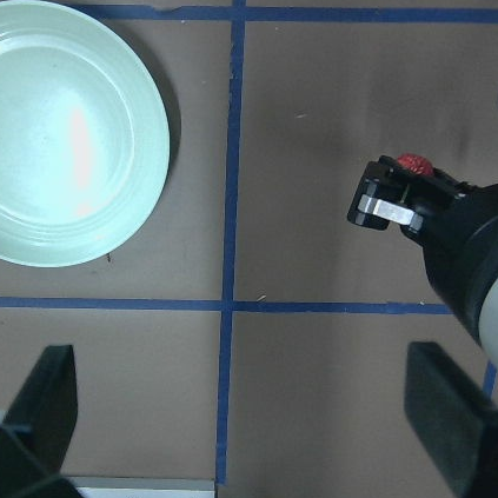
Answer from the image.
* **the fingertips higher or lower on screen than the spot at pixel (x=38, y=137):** lower
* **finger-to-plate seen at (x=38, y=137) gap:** 31.3 centimetres
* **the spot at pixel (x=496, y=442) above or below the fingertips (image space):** below
